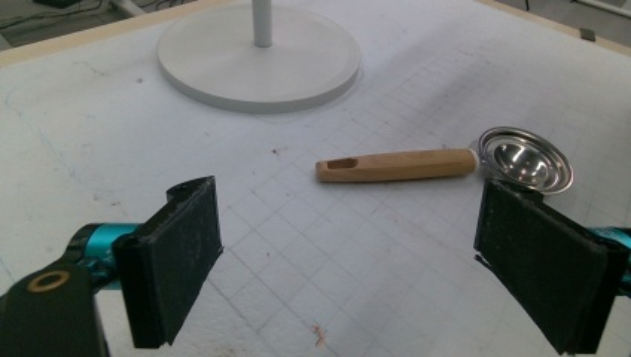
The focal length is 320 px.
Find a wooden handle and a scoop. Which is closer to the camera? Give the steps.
Wooden handle: at (408, 165), depth ~ 23.5 cm
Scoop: at (518, 156), depth ~ 26.2 cm
Compare the depths: 23.5 < 26.2
Answer: wooden handle
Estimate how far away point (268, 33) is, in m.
0.328
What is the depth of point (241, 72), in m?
0.302
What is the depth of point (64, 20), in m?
1.565
